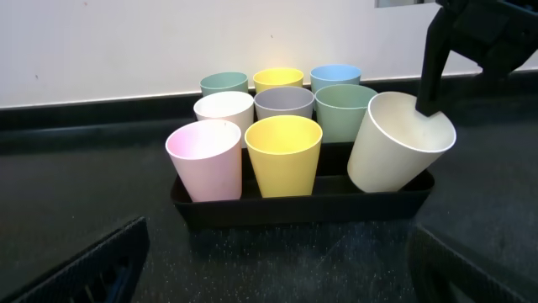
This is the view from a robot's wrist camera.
[request] Horizontally in the photo, is the path from the white cup near column 397, row 125 to the yellow cup near column 282, row 137 to the right or to the left?
[reply] left
[request] To get the pink cup near column 204, row 143 over to the white cup near column 397, row 125, would it have to go right or left in the image?
[reply] right
[request] Using the black tray near column 337, row 202 as the origin, is the yellow cup near column 282, row 137 up or down along the image's vertical axis?
[reply] up
[request] Is the width of the pink cup near column 204, row 143 greater than 13cm?
[reply] No.
[request] Toward the black tray near column 337, row 202, how far does the pink cup near column 204, row 143 need to go in each camera direction: left/right, up/down, forward/back? I need it in centimetres. Count right and down and forward as positive.
[reply] (14.8, 6.2, -5.2)
